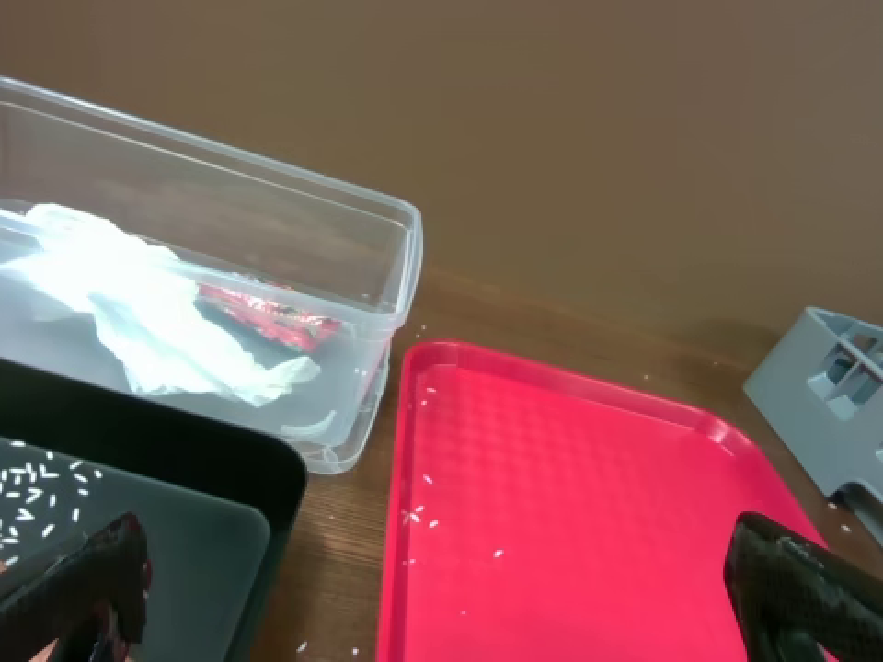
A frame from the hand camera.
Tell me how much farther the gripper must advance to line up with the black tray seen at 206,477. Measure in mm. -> 160
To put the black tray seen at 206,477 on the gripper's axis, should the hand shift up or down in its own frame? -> down
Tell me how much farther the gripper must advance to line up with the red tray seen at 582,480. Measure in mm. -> 242
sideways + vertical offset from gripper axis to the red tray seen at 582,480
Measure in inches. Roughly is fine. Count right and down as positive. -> (4, 7)
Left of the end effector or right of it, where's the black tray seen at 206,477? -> left
